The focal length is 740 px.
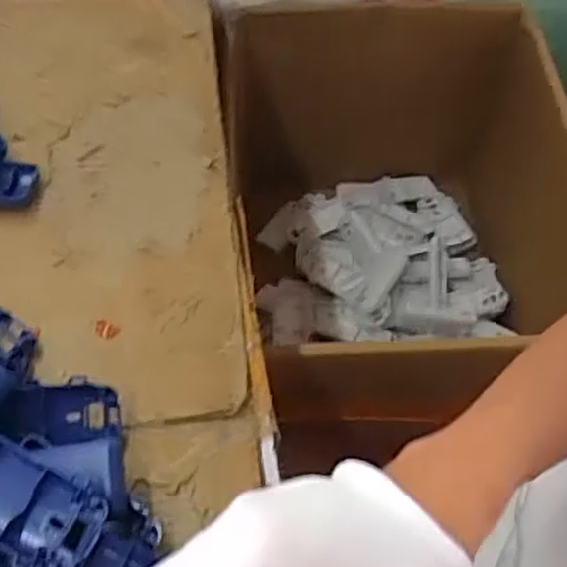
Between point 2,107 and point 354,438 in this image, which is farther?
point 354,438

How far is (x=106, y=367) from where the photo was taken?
471 millimetres

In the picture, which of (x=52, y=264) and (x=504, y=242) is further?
(x=504, y=242)

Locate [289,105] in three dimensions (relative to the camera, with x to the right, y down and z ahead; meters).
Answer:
(0.008, -0.215, 0.917)

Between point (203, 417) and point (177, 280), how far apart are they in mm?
107

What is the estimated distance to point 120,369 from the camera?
47.1 cm

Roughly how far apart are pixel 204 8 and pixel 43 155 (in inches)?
8.84

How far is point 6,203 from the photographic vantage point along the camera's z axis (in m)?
0.537

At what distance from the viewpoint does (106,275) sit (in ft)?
1.682

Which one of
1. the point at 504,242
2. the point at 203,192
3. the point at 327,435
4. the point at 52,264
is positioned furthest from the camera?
the point at 504,242

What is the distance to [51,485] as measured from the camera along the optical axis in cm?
38.2

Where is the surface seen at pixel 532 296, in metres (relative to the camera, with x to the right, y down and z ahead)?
(0.322, 0.018, 0.950)

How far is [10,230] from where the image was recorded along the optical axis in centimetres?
53.4

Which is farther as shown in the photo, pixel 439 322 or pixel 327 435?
pixel 439 322

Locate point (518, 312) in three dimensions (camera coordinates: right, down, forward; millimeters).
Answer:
(302, 38, 944)

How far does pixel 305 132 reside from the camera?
0.958 meters

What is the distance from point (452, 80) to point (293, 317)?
0.352m

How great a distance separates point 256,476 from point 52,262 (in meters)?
0.211

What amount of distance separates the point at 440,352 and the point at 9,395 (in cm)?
35.1

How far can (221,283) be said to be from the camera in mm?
522

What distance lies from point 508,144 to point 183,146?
0.472 meters

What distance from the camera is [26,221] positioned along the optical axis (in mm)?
540

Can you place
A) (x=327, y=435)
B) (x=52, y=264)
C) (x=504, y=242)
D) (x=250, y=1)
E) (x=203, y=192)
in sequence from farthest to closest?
1. (x=504, y=242)
2. (x=250, y=1)
3. (x=327, y=435)
4. (x=203, y=192)
5. (x=52, y=264)
